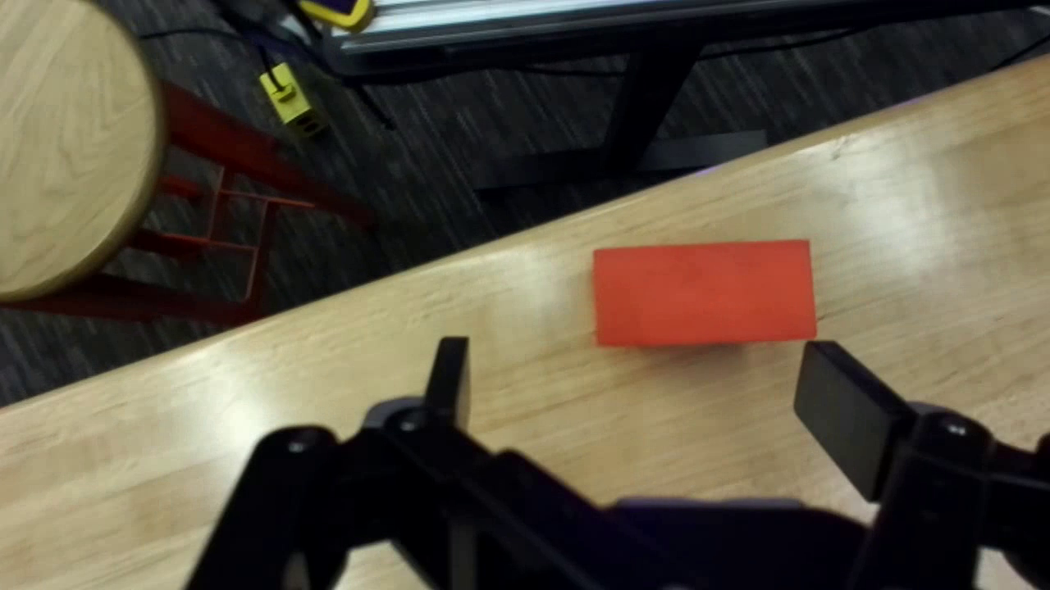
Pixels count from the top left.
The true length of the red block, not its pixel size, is 3in.
